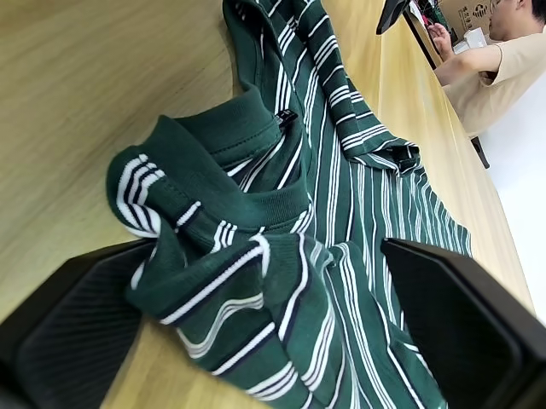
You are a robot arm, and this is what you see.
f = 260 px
Seen from the camera, the bunched shoulder seen at (222, 281) lies at a depth of 84 millimetres.
The additional distance from the camera to the point at (396, 234), beyond the point at (212, 323), is 161 millimetres.
Seen from the camera, the point at (254, 49) lies at a depth of 172 millimetres.
The point at (254, 49) lies at a distance from the bunched shoulder seen at (222, 281) of about 160 millimetres.
